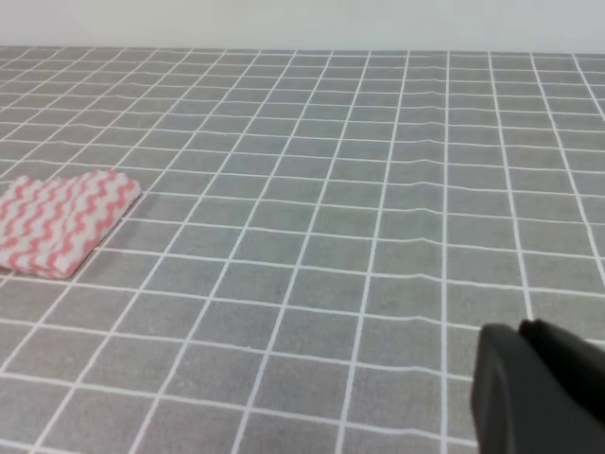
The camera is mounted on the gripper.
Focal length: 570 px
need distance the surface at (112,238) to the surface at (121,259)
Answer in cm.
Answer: 3.0 centimetres
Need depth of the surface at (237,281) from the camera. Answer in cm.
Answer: 37.0 centimetres
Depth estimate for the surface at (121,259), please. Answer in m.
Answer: 0.395 metres
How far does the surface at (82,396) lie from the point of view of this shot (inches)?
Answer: 11.8 inches
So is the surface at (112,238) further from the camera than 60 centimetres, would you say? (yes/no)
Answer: No
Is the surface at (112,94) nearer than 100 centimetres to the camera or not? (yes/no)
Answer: Yes
